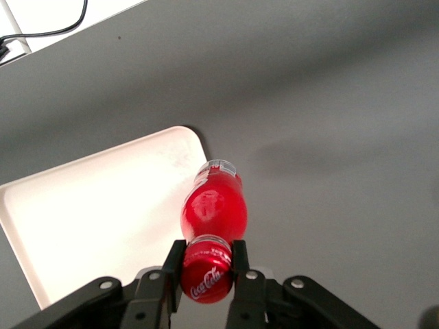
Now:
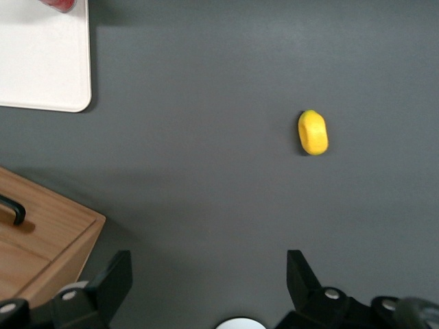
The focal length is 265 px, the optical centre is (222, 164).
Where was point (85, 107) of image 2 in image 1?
hidden
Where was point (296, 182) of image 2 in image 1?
out of view
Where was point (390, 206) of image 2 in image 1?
out of view
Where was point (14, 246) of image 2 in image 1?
out of view
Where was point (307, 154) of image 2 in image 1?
out of view
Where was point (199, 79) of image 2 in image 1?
[343, 194]
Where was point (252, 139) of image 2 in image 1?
[422, 230]
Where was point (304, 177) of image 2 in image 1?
out of view
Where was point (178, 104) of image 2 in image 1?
[328, 227]
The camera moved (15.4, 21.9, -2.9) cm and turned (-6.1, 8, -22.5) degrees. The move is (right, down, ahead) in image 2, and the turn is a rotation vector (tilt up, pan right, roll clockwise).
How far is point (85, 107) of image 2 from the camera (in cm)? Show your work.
Same point in image 1: hidden, so can't triangulate
Depth ≈ 49.2 cm
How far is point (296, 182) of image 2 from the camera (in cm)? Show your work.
Same point in image 1: out of view, so can't triangulate
Depth ≈ 54.9 cm
